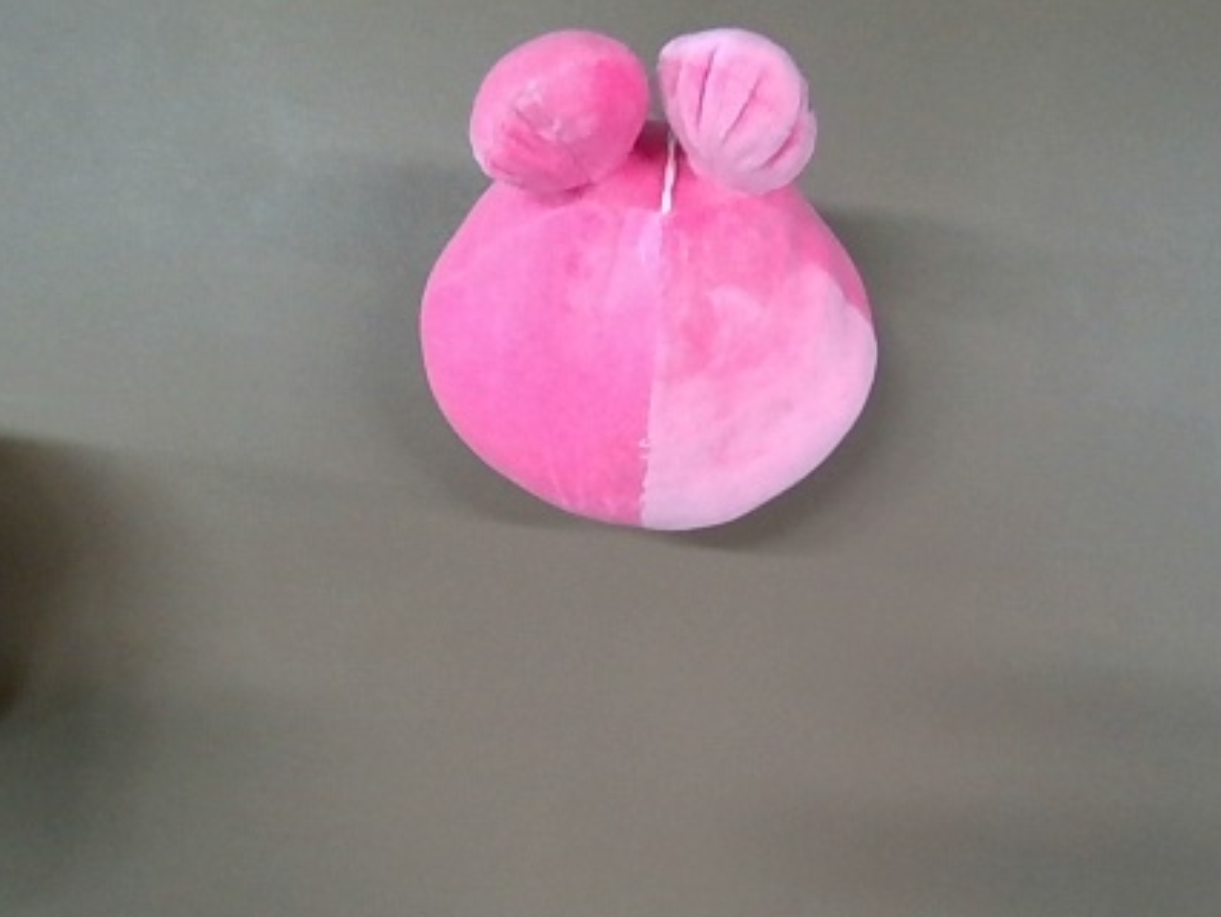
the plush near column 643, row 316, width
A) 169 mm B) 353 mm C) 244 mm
A)

